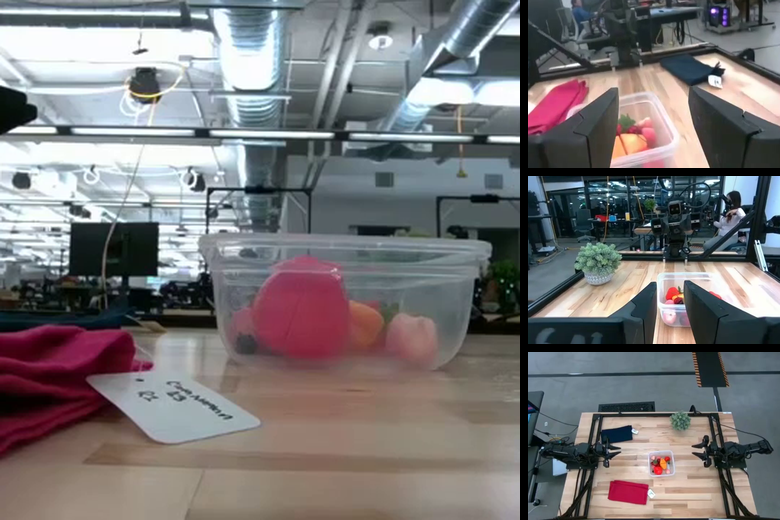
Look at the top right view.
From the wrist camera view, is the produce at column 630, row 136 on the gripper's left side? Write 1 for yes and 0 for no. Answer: 1
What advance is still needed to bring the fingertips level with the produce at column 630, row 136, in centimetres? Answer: Roughly 16.0 cm.
